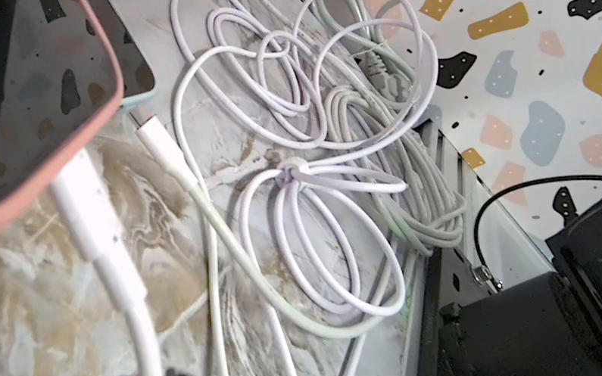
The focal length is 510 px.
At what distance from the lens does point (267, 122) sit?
0.311 m

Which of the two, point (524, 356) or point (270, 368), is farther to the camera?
point (524, 356)

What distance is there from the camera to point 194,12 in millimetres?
312

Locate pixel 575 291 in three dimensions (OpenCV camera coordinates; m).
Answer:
(0.121, 0.042, 0.293)

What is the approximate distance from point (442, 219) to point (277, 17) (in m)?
0.182

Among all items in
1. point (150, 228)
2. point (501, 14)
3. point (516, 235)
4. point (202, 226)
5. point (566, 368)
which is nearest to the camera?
point (150, 228)

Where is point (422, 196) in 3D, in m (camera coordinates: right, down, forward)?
(0.081, 0.003, 0.418)

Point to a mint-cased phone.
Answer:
(131, 66)

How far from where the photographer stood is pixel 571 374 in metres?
0.291

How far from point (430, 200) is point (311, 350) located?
21.4 centimetres

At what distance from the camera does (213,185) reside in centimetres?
23.9

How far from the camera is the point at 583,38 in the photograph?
1.807 ft

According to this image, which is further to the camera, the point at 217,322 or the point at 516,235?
the point at 516,235

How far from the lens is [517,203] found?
0.627m

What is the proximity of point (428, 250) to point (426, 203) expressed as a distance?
54 millimetres

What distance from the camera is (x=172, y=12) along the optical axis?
0.938 feet

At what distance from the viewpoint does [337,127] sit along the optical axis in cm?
36.4

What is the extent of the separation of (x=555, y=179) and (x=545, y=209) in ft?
0.110

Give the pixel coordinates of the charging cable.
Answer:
[138,319]
